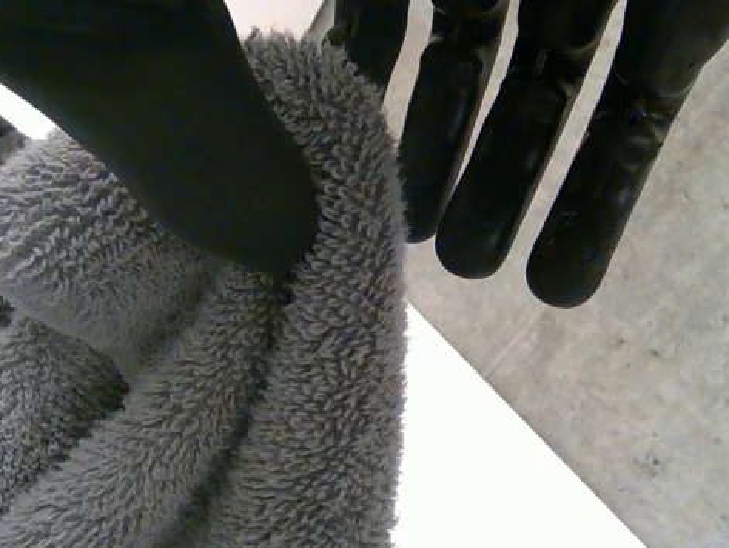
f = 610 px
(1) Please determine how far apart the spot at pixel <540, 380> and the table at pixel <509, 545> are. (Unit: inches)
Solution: approx. 9.4 in
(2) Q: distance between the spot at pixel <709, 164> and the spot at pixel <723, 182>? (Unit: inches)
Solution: approx. 1.0 in
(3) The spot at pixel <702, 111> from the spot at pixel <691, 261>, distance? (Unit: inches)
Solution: approx. 6.2 in
